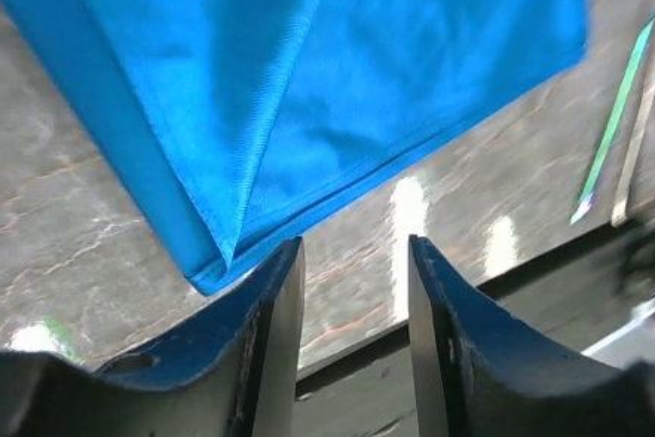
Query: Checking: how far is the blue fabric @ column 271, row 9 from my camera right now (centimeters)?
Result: around 21.8 centimeters
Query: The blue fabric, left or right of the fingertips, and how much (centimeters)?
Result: left by 3.2 centimeters
